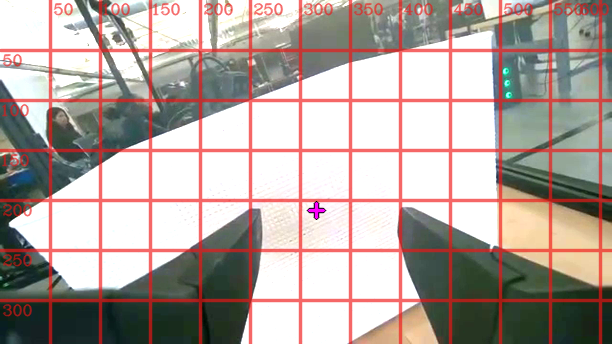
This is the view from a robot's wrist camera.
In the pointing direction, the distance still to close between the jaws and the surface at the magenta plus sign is 10.2 centimeters.
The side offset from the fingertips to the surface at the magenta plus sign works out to 0.5 centimeters left.
